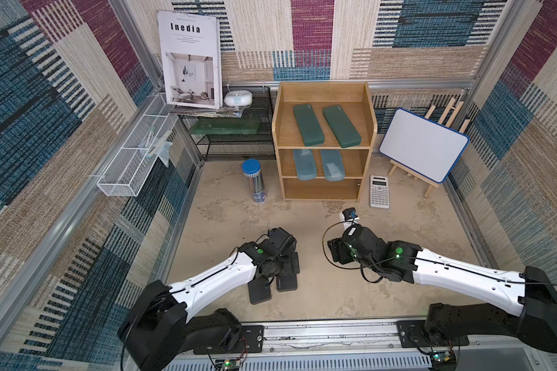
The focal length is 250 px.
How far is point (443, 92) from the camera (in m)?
1.015
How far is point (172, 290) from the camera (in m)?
0.449
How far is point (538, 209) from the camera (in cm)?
72.7
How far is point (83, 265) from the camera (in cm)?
63.3
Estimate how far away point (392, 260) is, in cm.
54.5
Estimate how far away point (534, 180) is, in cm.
73.7
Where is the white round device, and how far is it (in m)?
(237, 98), 0.890 m
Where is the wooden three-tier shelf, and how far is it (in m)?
(325, 132), 0.855 m
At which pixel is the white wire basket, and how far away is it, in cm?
(125, 174), 71.8 cm
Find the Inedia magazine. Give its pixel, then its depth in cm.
(192, 44), 77.5 cm
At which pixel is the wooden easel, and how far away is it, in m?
(463, 125), 0.910 m
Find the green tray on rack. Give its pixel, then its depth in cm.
(202, 125), 101.2 cm
